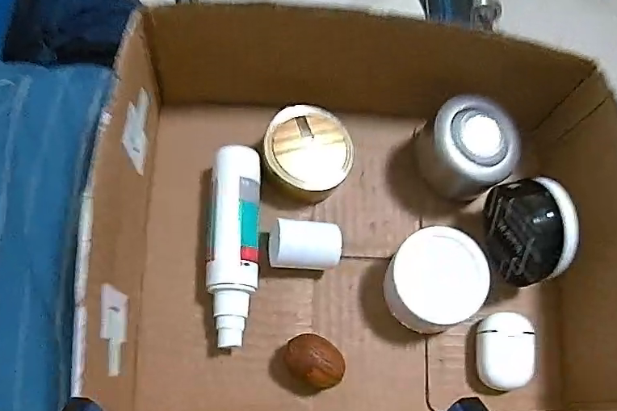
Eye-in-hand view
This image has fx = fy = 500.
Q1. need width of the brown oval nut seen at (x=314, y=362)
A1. Looks like 4.0 centimetres.

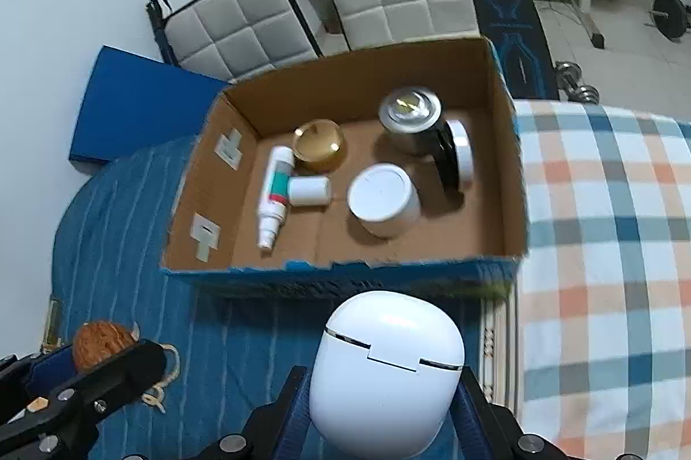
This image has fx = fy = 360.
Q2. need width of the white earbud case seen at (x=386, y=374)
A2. Looks like 4.4 centimetres.

